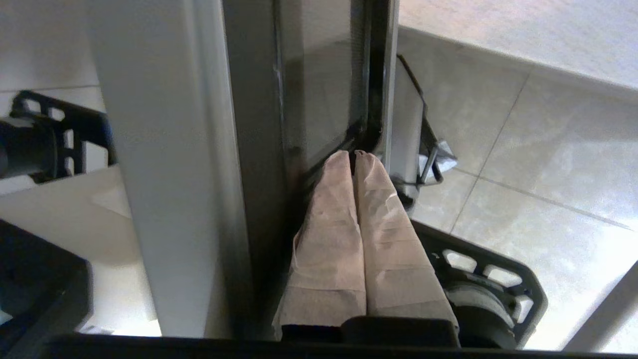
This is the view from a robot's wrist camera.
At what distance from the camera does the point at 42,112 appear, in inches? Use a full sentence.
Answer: In this image, the depth of the point at 42,112 is roughly 21.5 in.
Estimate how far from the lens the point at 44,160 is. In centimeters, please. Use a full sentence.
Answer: Relative to the camera, the point at 44,160 sits at a depth of 52.4 cm.
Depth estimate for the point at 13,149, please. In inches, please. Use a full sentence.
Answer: In this image, the depth of the point at 13,149 is roughly 19.0 in.
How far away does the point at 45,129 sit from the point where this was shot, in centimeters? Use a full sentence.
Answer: The point at 45,129 is at a depth of 53.0 cm.
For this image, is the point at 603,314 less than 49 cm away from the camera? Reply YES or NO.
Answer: YES
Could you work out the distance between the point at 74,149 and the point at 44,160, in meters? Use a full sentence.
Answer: distance from the point at 74,149 to the point at 44,160 is roughly 0.045 m
